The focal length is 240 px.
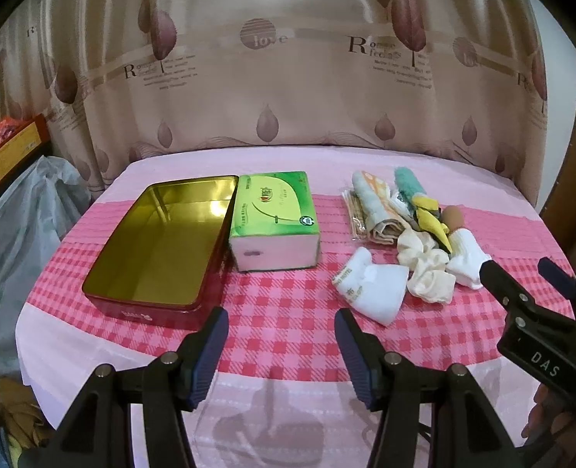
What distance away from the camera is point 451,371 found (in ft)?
0.201

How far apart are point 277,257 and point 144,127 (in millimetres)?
570

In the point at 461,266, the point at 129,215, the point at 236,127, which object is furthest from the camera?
the point at 236,127

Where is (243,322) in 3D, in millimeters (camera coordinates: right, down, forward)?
(-46, 91, 229)

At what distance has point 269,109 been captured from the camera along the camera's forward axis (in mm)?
481

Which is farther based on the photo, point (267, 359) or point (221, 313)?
point (267, 359)

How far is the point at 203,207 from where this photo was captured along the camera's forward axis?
0.375 metres

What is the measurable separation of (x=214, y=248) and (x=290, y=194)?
0.109 m

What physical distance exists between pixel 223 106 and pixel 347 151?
0.306 m

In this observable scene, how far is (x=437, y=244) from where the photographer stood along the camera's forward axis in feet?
0.843

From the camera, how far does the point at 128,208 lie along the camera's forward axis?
402mm

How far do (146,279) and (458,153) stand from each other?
2.398 ft

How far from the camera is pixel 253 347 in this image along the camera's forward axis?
0.209 meters

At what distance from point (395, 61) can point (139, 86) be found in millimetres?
614

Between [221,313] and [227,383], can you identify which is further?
[227,383]

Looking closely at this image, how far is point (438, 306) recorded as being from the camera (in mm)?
225

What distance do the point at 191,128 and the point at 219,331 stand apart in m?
0.563

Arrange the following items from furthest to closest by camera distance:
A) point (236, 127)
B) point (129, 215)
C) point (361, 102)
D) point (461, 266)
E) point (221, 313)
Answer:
point (236, 127), point (361, 102), point (129, 215), point (461, 266), point (221, 313)

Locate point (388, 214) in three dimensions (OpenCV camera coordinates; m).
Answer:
(0.121, -0.024, 0.269)

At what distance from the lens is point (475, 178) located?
425 mm

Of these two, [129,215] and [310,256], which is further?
[129,215]

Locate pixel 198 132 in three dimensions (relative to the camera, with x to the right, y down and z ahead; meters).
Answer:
(-0.222, -0.258, 0.528)

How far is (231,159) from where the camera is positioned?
1.671 ft
